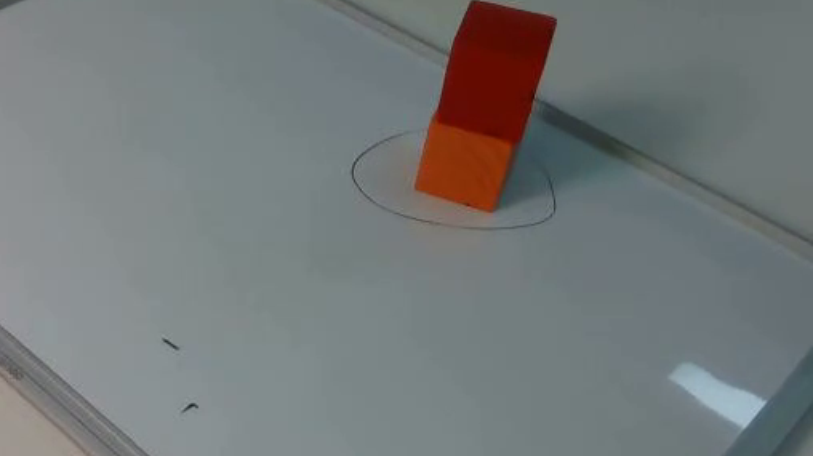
From this photo, how wide is the red cube at 500,69, in centimetres? Answer in JSON. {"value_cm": 4.8}
camera to the red cube at 500,69 distance pls
Give it in centimetres. Answer in JSON. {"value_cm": 52.3}
I need the actual distance from the orange cube at 468,162 to the whiteboard at 268,280, not the on-screen one. Give it in centimetres. Answer in JSON. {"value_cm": 13.6}
